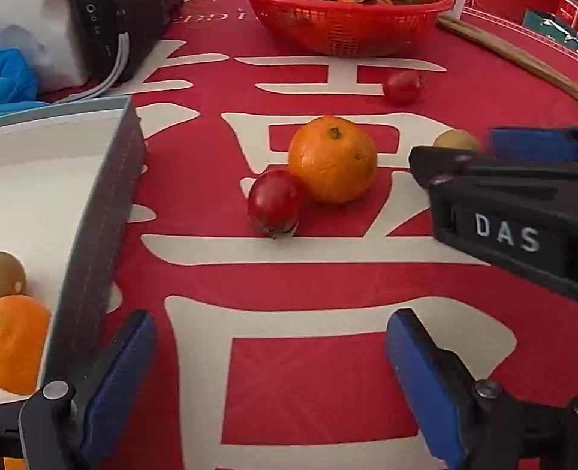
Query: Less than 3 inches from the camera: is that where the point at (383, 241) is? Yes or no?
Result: No
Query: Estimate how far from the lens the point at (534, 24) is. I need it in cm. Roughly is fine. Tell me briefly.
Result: The estimated depth of the point at (534, 24) from the camera is 88 centimetres.
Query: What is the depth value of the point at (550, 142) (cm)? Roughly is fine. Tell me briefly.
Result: The depth of the point at (550, 142) is 14 centimetres.
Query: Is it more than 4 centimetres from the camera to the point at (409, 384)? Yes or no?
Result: Yes
